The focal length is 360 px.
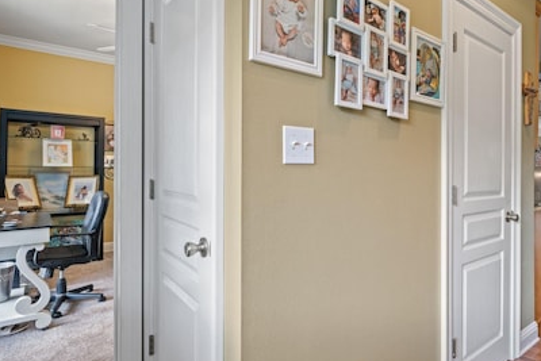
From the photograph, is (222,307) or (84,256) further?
(84,256)

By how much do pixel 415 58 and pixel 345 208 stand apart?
728 millimetres

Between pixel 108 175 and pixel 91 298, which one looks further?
pixel 108 175

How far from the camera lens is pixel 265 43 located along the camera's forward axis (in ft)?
3.55

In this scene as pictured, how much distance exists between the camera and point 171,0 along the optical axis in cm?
163

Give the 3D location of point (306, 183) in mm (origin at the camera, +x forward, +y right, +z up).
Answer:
(1188, 126, -8)

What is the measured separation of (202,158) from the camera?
1.30 meters

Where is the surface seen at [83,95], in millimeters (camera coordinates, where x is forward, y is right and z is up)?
(4993, -2284, 1079)

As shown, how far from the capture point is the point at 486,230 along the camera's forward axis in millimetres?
1831

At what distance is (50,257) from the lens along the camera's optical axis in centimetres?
326

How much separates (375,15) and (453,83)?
0.62m

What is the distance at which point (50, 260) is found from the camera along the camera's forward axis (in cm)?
326

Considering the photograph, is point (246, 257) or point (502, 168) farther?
point (502, 168)

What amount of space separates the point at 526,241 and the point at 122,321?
2379 millimetres

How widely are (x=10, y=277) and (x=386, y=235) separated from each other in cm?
313

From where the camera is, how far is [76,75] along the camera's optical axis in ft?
16.2

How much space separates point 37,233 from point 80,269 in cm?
178

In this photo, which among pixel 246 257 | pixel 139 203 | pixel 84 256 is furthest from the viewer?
pixel 84 256

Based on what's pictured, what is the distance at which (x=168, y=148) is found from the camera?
1.67m

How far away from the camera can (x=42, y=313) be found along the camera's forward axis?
3.02m

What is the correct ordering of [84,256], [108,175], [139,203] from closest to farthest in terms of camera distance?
1. [139,203]
2. [84,256]
3. [108,175]

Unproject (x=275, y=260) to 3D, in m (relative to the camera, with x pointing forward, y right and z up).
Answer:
(1.14, 0.02, -0.25)

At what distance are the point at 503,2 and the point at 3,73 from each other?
16.4 feet
